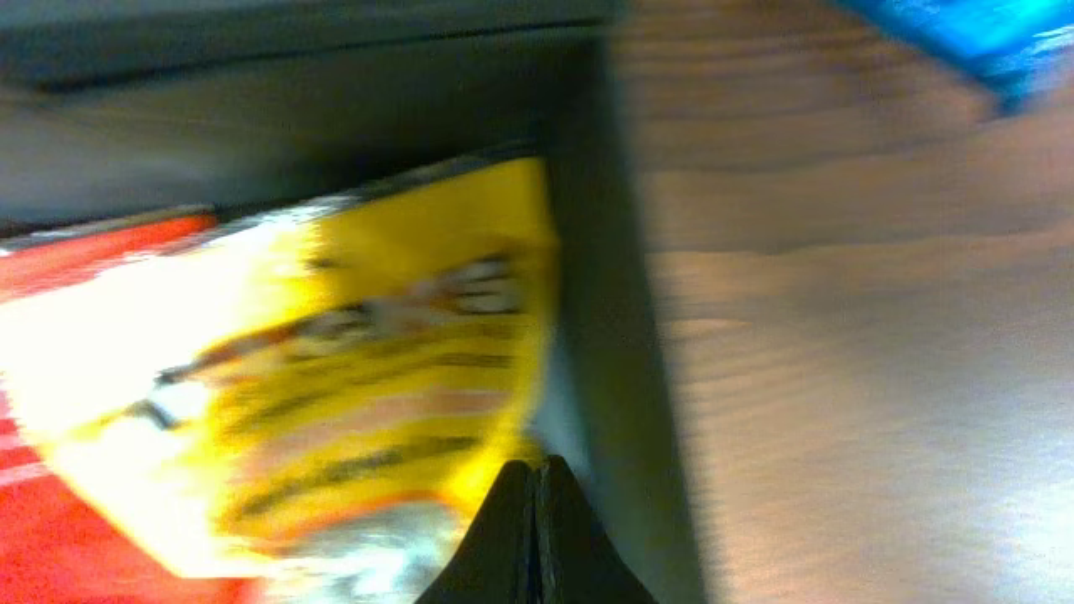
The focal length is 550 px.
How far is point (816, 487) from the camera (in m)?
0.175
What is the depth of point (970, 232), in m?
0.186
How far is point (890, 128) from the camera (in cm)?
18.0
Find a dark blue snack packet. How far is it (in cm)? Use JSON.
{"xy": [1004, 39], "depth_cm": 14.9}
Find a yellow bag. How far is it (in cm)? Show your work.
Pixel: (271, 386)
Edges: (257, 217), (344, 521)
Size in the image = √((344 − 257)² + (521 − 217)²) = 316 px
True size ≈ 6.7 cm
Depth = focal length × true size ÷ size in the image = 550 × 6.7 ÷ 316 = 11.7 cm
